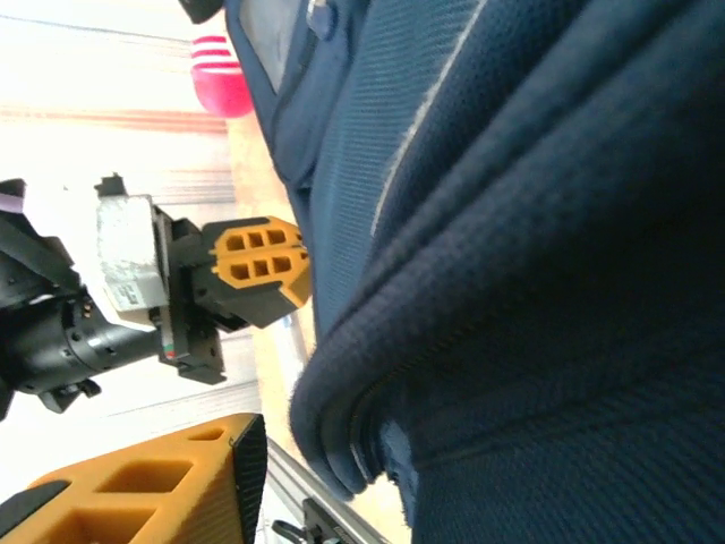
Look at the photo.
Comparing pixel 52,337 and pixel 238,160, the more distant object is pixel 238,160.
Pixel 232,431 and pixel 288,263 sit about 19 cm from each other.
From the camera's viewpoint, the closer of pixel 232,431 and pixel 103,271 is pixel 232,431.
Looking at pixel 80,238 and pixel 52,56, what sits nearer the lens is pixel 80,238.
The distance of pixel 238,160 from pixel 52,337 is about 38 cm.
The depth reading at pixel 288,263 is 26 cm.
